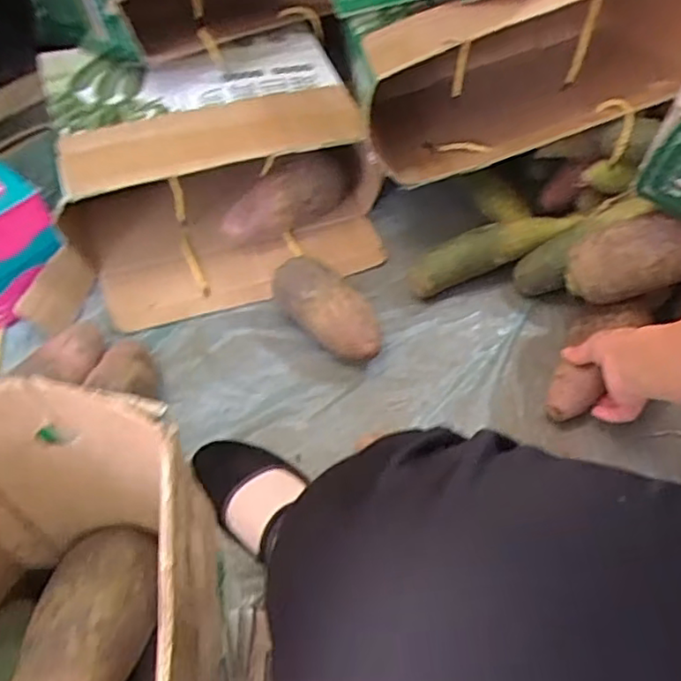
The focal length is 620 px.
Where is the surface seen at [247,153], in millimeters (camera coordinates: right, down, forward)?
(-105, -211, 706)

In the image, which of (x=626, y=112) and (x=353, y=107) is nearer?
(x=626, y=112)

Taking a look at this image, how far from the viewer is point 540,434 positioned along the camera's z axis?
68.6 centimetres

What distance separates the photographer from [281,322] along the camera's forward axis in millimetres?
744

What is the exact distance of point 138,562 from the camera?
0.371m

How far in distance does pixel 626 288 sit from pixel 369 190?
34.5cm

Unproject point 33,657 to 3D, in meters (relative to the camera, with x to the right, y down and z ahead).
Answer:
(-0.158, 0.163, 0.319)

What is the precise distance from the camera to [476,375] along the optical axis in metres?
0.706

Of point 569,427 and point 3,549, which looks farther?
point 569,427

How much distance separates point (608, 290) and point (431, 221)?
0.856 ft

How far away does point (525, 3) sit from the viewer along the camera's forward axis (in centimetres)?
62.4

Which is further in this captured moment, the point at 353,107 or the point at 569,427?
the point at 353,107

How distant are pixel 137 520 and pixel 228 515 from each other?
0.168m

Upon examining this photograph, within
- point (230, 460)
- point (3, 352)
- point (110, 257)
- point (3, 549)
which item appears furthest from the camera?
point (110, 257)

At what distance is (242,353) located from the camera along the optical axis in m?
0.713

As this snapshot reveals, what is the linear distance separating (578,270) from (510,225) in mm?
131

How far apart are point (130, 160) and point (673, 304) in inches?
24.91

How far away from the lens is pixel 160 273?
29.91 inches

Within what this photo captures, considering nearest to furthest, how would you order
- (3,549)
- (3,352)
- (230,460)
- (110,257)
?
1. (3,549)
2. (230,460)
3. (3,352)
4. (110,257)

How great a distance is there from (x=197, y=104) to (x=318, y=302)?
295mm

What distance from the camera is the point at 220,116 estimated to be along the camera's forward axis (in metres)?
0.720

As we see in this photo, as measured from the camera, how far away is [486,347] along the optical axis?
735 mm

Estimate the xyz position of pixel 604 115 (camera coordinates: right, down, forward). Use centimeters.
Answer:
(30.9, -26.4, 72.9)
